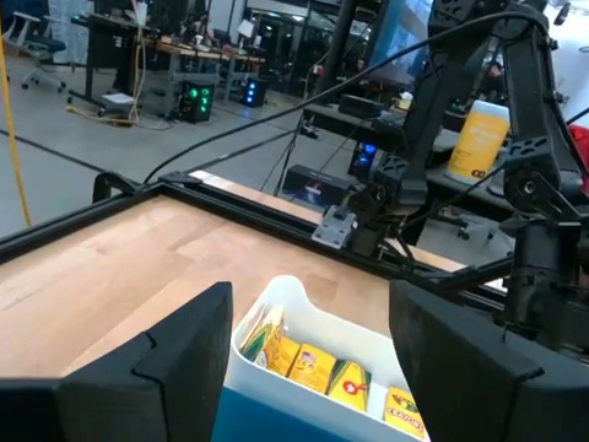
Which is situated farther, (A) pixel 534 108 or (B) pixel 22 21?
(B) pixel 22 21

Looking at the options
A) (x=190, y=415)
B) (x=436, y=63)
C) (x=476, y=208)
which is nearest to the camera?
(x=190, y=415)

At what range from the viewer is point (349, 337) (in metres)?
0.40

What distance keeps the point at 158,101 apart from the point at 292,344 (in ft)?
15.25

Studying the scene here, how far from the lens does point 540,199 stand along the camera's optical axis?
42.4 cm

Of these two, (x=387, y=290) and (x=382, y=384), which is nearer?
(x=382, y=384)

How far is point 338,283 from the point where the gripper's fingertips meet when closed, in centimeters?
48.0

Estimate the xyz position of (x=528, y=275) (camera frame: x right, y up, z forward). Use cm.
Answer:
(24.2, -5.7, 42.5)

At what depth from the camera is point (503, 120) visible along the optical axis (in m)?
1.04

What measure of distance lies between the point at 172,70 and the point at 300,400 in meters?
4.71

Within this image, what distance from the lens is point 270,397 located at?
27.2cm

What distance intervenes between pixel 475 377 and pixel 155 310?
0.40 meters

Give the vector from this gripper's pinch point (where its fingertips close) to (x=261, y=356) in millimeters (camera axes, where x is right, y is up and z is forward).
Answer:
(-30, -91, 212)

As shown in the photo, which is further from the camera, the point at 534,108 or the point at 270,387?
the point at 534,108

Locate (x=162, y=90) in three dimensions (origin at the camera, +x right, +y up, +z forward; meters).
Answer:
(-1.524, 1.505, 4.492)

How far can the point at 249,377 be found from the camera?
0.892 feet

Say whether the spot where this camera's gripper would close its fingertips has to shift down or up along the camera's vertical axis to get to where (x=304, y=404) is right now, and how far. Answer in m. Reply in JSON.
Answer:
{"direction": "down", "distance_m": 0.104}

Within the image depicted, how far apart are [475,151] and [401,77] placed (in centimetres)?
28.6

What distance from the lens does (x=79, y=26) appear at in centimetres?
406.3

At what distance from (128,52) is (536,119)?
4.49m

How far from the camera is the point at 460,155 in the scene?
1.12 m

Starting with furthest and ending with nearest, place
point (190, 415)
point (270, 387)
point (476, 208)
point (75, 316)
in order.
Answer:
point (476, 208) → point (75, 316) → point (270, 387) → point (190, 415)

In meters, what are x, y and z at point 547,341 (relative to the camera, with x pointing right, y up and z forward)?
(0.242, -0.116, 0.392)

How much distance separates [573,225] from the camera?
1.328 feet

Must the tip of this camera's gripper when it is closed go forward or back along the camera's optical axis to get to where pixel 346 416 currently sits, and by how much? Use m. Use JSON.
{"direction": "forward", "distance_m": 0.155}

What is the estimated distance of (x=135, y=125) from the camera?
3955 mm

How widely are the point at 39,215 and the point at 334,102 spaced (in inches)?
67.24
